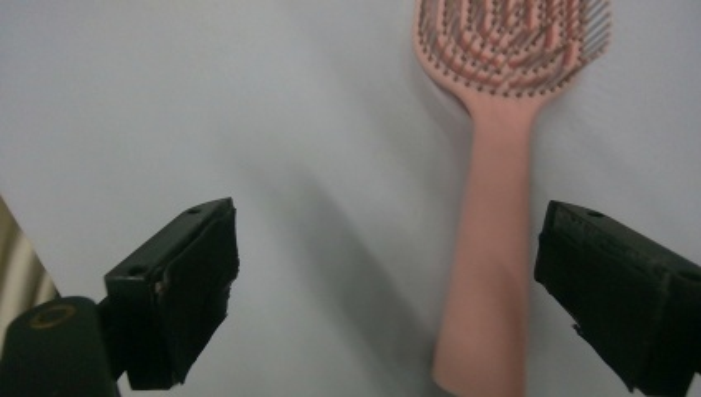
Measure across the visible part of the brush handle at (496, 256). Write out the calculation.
Actual size: about 2.4 cm
Edges: (454, 255), (527, 258)
Size in pixels = sqrt((527 - 454)^2 + (258 - 255)^2) = 73 px
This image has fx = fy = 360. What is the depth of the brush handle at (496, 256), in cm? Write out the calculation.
Depth = focal length * actual size / size in pixels = 360 * 2.4 / 73 = 11.8 cm
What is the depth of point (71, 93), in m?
0.163
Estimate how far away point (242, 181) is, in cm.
15.4
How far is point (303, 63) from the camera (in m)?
0.160
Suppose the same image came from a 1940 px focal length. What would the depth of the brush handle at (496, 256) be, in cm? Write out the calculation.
Depth = focal length * actual size / size in pixels = 1940 * 2.4 / 73 = 63.8 cm
